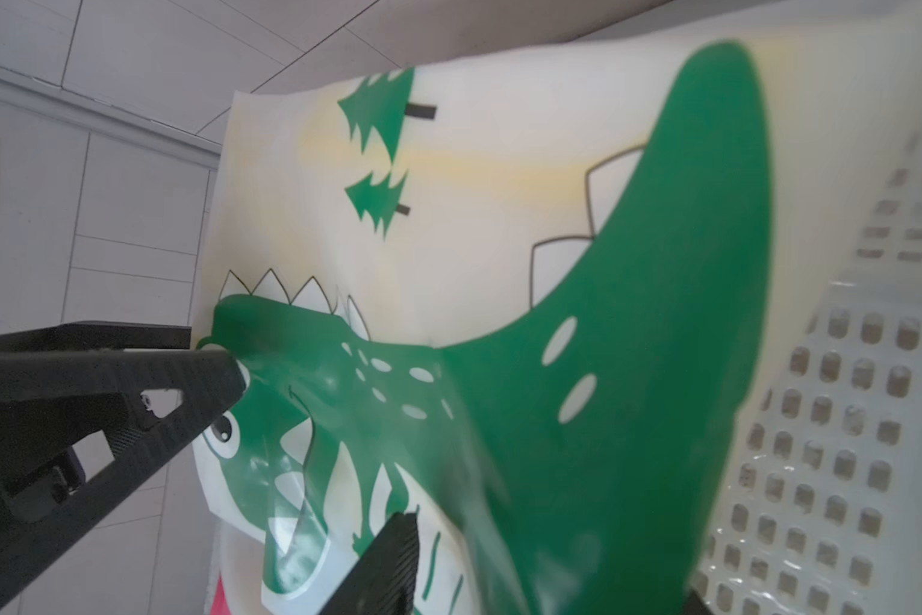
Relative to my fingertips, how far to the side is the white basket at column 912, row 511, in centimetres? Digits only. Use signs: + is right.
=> +13.6
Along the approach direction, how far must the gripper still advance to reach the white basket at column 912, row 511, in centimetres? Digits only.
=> 3.2
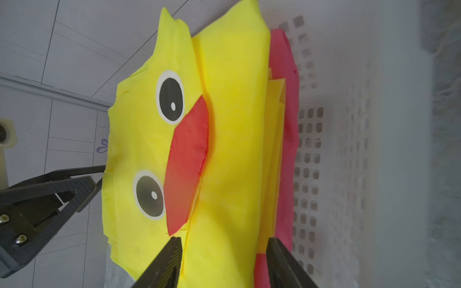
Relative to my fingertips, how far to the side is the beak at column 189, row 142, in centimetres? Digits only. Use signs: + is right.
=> -2.8
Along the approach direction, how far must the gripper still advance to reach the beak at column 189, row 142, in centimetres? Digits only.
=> 5.1
